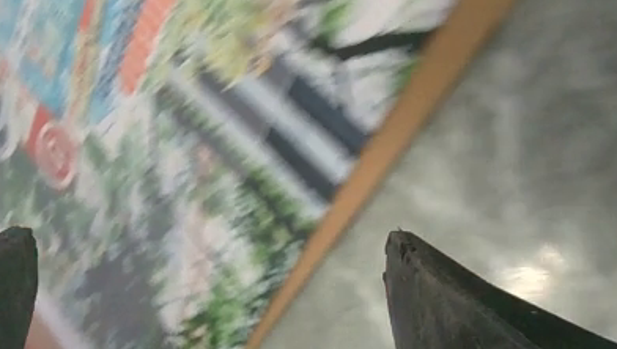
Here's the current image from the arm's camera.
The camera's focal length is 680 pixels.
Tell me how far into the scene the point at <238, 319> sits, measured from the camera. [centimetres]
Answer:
From the viewpoint of this photo, the point at <238, 319> is 23.1 cm away.
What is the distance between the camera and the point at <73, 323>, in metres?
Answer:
The distance between the lens and the point at <73, 323> is 0.290 m.
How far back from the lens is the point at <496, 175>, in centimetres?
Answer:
The estimated depth of the point at <496, 175> from the camera is 17.7 cm.
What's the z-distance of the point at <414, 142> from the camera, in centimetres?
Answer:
Looking through the camera, the point at <414, 142> is about 18.8 cm away.
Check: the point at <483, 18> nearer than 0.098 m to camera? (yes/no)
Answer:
no
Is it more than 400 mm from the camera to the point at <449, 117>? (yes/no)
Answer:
no
